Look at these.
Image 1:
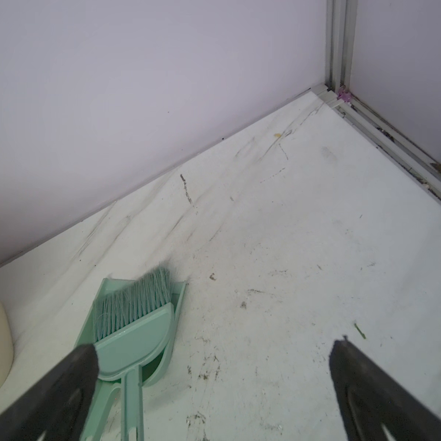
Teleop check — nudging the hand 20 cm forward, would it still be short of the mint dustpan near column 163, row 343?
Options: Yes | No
No
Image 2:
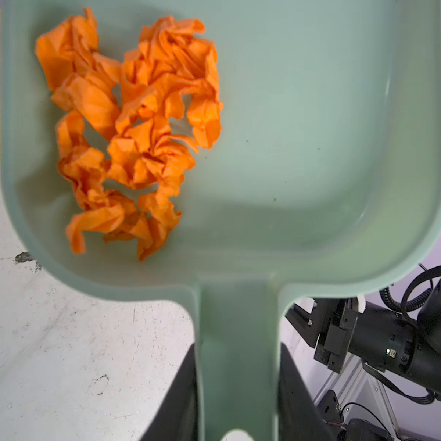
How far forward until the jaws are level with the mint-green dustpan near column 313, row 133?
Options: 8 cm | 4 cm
4 cm
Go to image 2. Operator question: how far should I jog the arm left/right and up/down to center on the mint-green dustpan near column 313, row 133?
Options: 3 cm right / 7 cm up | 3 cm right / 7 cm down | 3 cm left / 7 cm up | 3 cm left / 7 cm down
3 cm right / 7 cm up
